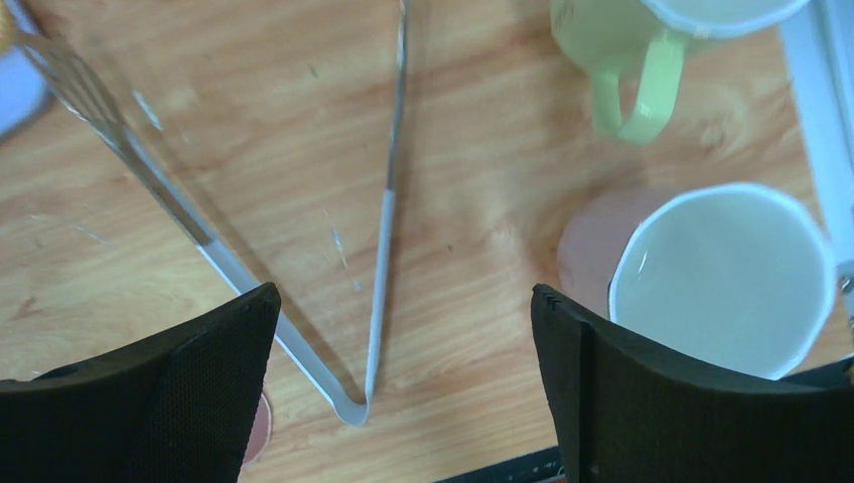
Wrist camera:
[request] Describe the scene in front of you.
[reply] I'm looking down at a wooden surface with a fork and another slim, long-handled utensil on the left and middle. On the right are a green mug and a pinkish cup with a pale interior. Two dark gripper fingers reach in from the bottom corners.
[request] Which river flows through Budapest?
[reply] The Danube flows through Budapest.
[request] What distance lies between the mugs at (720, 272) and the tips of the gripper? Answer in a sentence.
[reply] The gap from the gripper tips to the mugs at (720, 272) is around 153 mm.
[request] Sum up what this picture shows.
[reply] A gripper's two dark fingers are over a wooden surface holding a fork, another thin utensil, a green mug and a pinkish cup.
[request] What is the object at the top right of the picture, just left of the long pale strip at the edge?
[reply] It is a light green mug with its handle pointing down toward the bottom of the picture.
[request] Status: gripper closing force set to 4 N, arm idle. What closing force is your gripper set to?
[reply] 4 N
